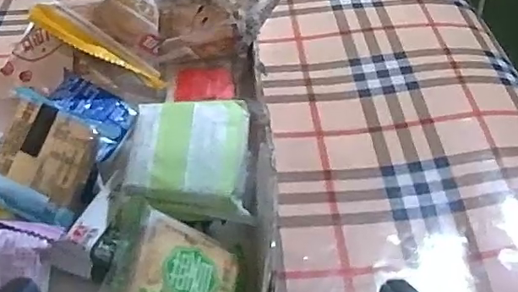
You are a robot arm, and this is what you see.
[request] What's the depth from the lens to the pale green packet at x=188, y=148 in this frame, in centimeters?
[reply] About 28.1cm.
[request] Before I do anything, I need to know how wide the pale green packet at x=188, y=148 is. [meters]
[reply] About 0.054m.
